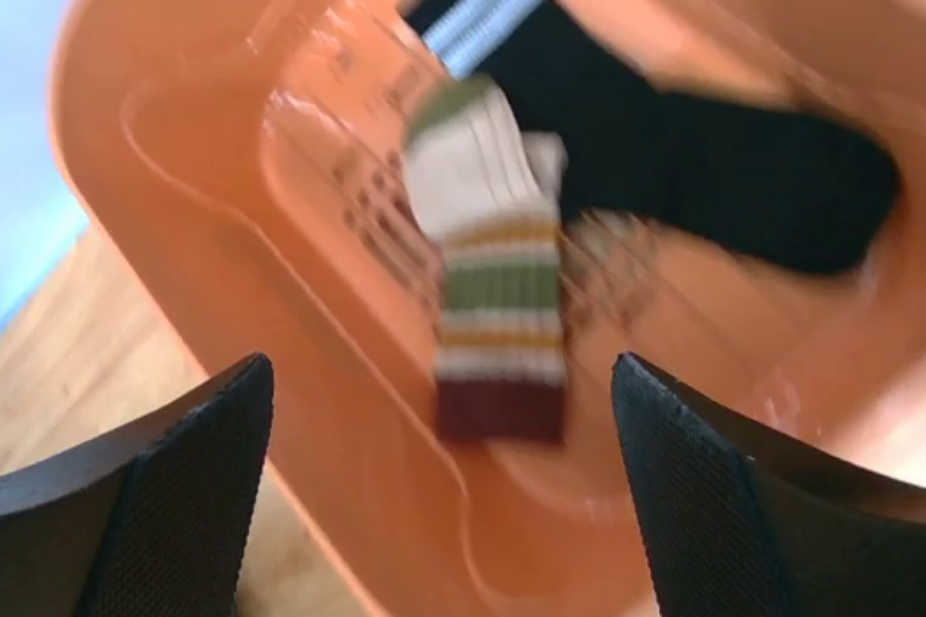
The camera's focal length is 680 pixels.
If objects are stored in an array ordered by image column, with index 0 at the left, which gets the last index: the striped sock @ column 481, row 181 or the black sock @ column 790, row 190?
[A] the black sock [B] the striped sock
[A] the black sock

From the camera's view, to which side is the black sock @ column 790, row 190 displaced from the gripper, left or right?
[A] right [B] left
[A] right

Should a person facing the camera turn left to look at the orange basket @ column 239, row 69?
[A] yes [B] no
[B] no

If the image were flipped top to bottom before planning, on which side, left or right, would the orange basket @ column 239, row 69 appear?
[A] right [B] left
[B] left

